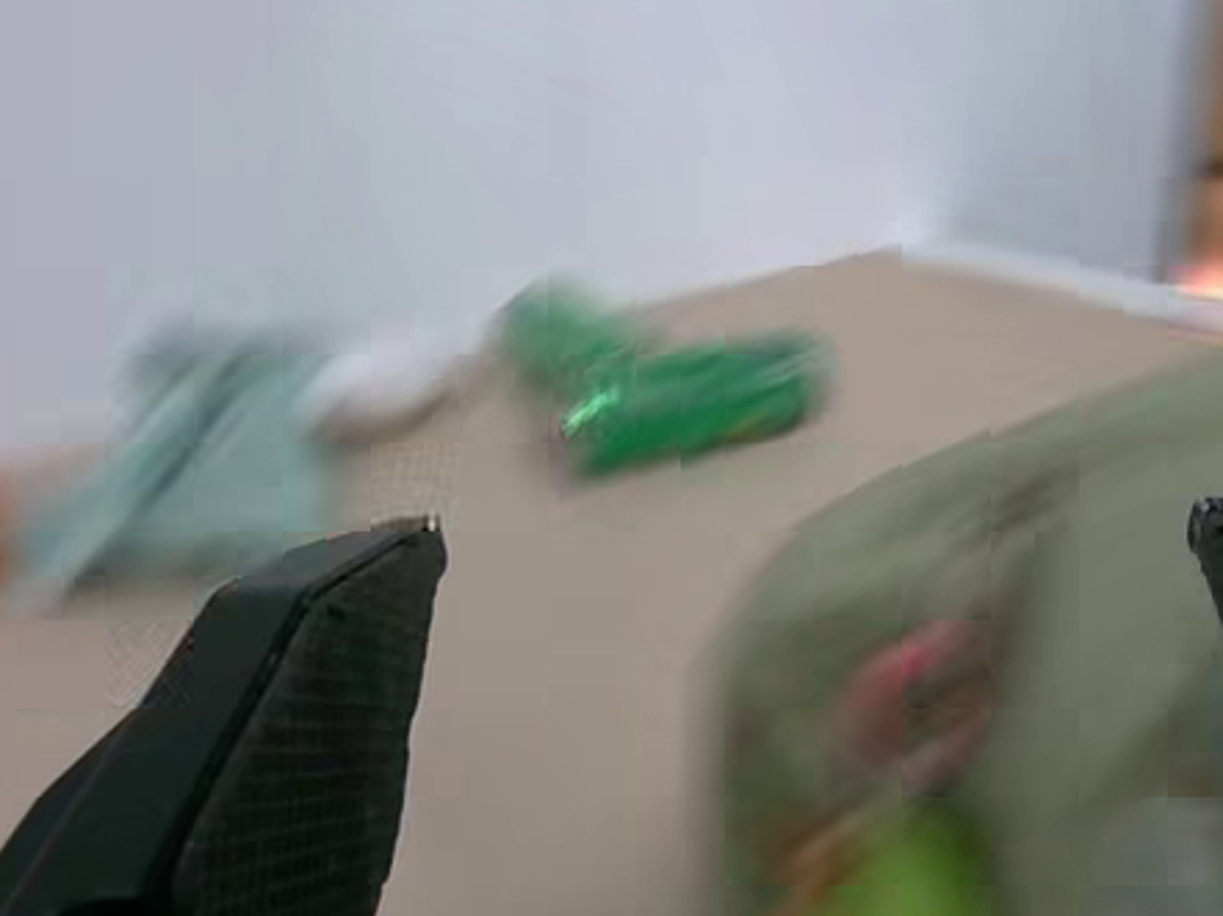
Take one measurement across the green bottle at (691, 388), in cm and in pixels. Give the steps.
Actual size ≈ 5.5 cm
Edges: (684, 350), (703, 453)
Apparent size = √((703 - 684)² + (453 - 350)²) = 105 px
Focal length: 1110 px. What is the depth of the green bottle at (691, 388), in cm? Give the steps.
Distance = focal length · actual size / apparent size = 1110 · 5.5 / 105 = 58.1 cm
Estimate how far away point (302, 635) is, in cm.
7.3
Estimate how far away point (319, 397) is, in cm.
59.9
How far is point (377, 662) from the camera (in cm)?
8.6
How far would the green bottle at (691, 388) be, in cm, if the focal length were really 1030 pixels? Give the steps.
Distance = focal length · actual size / apparent size = 1030 · 5.5 / 105 = 54.0 cm
